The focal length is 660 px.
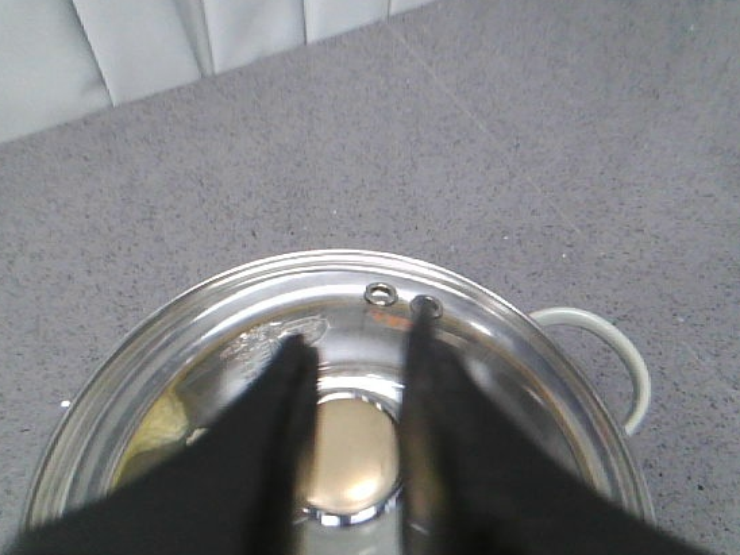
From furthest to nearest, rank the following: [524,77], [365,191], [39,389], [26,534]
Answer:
1. [524,77]
2. [365,191]
3. [39,389]
4. [26,534]

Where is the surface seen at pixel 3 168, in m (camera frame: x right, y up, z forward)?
(-0.305, 0.091, 0.551)

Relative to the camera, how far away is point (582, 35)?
2.166ft

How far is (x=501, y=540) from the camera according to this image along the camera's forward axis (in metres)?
0.069

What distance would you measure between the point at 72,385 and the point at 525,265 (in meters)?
0.329

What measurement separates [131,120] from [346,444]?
461 millimetres

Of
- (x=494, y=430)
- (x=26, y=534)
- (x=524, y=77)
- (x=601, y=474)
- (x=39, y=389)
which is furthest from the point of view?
(x=524, y=77)

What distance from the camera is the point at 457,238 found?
51.5cm

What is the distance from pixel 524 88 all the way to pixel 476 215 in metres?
0.167

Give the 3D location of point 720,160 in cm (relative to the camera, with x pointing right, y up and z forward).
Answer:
(29.9, 10.0, 56.3)

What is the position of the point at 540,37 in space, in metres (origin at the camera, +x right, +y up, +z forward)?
(0.173, 0.243, 0.658)

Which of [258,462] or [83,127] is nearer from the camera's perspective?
[258,462]

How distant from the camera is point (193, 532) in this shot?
64 millimetres

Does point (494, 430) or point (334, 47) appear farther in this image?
point (334, 47)

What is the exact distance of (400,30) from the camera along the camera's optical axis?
26.08 inches

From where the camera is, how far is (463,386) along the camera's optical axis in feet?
0.342

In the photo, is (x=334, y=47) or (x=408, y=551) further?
(x=334, y=47)

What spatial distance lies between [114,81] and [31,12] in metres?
0.092

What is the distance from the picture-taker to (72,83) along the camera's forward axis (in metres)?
0.553

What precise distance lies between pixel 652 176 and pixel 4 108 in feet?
1.770

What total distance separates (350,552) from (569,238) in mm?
360

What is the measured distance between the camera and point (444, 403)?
0.099m

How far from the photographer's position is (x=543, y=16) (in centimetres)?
67.7
